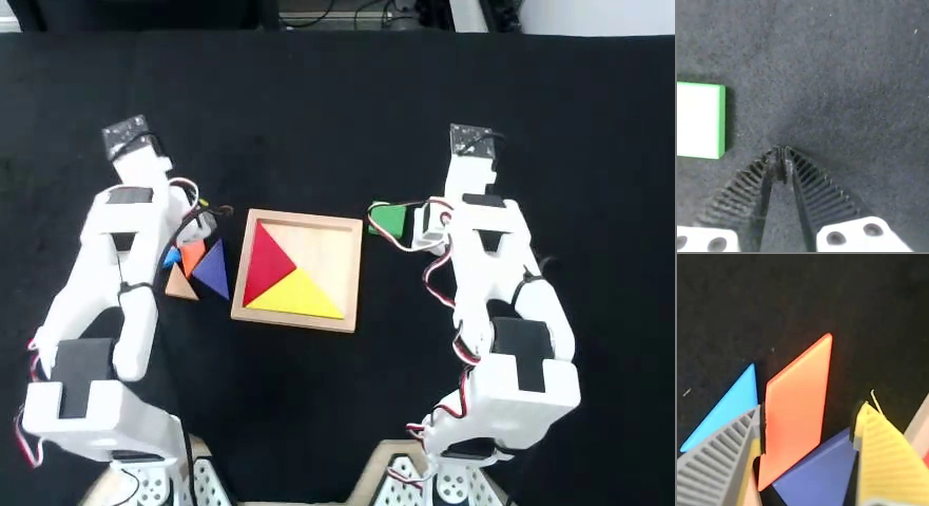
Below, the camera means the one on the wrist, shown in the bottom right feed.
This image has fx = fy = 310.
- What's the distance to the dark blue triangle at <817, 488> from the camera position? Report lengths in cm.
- 14.0 cm
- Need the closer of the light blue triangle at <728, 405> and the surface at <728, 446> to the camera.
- the surface at <728, 446>
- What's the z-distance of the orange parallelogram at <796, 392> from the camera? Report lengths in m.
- 0.130 m
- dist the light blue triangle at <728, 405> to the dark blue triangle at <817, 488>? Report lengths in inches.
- 2.1 in
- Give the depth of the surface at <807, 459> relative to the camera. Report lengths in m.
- 0.139 m
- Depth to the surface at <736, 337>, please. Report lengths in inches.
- 5.1 in
